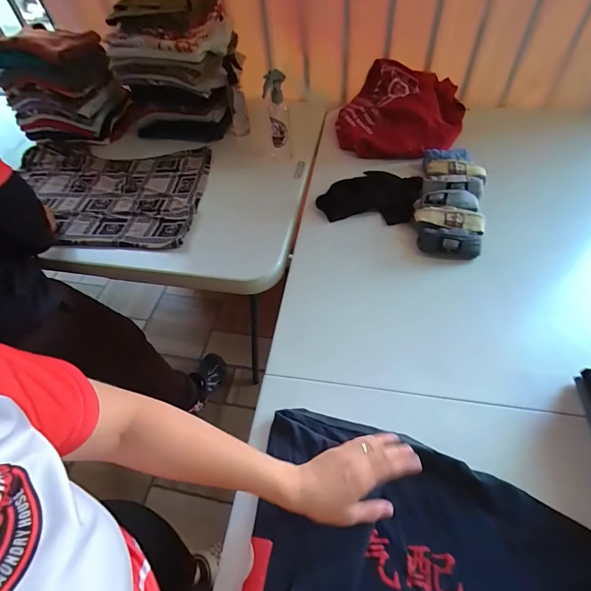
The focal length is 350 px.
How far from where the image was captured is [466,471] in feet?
1.467

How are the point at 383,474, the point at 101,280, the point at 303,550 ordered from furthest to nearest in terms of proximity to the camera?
the point at 101,280, the point at 303,550, the point at 383,474

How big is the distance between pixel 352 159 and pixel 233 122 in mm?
373

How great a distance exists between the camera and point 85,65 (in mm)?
918

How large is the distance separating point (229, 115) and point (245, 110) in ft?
0.158

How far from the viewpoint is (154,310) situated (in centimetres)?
155.5

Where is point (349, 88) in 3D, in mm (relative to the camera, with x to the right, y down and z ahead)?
(202, -781, 1334)

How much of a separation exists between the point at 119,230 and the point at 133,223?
0.110ft

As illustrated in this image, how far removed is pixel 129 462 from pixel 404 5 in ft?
3.926

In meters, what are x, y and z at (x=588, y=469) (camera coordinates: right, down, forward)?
(0.385, 0.228, 0.464)

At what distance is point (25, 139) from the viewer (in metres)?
1.026

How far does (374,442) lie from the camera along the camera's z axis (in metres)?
0.425

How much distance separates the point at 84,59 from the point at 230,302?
880mm

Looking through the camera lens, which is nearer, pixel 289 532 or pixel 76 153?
pixel 289 532

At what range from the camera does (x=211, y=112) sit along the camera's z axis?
983 millimetres

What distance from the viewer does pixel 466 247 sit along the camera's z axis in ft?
2.215

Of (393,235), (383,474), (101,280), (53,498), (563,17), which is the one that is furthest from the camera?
(101,280)

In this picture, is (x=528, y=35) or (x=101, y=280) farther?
(x=101, y=280)

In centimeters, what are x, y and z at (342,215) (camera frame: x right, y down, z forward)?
(10.4, -18.0, 78.8)

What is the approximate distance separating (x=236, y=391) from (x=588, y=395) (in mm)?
1062

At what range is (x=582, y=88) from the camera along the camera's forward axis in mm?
1023

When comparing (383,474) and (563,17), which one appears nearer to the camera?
(383,474)

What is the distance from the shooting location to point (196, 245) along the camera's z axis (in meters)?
0.752
